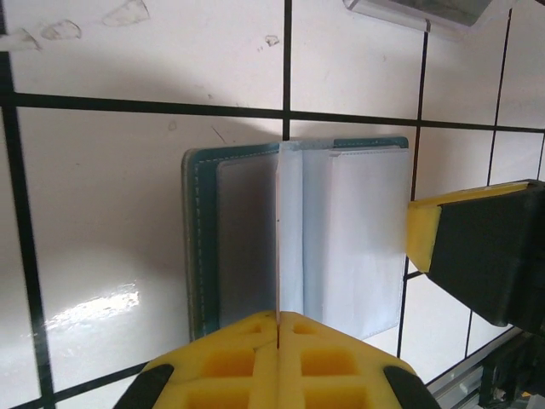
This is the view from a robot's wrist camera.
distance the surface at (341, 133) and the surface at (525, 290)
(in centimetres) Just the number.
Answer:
10.5
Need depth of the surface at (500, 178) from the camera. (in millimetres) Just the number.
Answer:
277
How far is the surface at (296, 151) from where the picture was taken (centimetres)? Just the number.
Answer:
14.3
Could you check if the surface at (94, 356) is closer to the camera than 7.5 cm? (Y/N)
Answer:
N
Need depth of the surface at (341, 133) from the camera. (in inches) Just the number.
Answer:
6.7
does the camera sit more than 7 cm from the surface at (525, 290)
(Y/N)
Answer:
Y
